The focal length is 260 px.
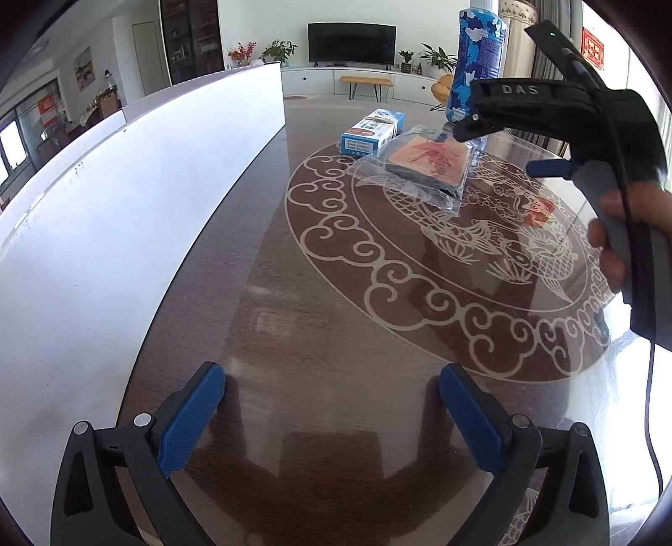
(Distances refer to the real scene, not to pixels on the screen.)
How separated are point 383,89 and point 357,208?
2.565m

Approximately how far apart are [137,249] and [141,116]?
78mm

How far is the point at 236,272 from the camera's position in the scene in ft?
0.511

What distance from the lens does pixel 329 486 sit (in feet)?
0.284

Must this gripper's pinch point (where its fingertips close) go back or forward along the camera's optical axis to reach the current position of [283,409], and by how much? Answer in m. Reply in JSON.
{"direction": "back", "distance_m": 0.023}

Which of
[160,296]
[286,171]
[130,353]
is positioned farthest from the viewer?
[286,171]

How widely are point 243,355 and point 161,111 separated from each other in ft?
0.496

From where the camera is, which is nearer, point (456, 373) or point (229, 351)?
point (456, 373)

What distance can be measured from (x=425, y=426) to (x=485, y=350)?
5.5 cm

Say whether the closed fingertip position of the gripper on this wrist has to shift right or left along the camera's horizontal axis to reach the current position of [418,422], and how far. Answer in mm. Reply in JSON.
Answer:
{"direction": "right", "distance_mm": 41}

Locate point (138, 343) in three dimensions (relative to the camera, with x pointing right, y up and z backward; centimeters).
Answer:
(-11.3, -3.2, -11.9)

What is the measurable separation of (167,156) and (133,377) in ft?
0.442

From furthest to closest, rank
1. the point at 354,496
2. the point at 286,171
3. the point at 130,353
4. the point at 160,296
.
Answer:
1. the point at 286,171
2. the point at 160,296
3. the point at 130,353
4. the point at 354,496

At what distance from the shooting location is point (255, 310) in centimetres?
13.9

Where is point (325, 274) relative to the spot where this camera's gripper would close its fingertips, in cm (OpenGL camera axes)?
(-0.2, 4.3, -2.3)

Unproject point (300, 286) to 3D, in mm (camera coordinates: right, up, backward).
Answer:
(-17, 1, -148)

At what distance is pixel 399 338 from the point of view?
12.9cm

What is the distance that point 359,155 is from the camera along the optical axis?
24.7cm

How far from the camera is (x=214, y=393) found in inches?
3.90

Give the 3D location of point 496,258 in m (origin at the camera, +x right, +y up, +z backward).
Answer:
(0.123, 0.022, -0.162)

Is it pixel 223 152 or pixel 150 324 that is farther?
pixel 223 152

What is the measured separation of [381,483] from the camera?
8.6cm

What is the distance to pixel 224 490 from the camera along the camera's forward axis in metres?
0.083

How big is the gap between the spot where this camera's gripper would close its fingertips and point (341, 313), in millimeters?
23

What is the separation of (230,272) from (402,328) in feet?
0.356

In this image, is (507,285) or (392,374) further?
(507,285)

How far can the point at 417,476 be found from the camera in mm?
87
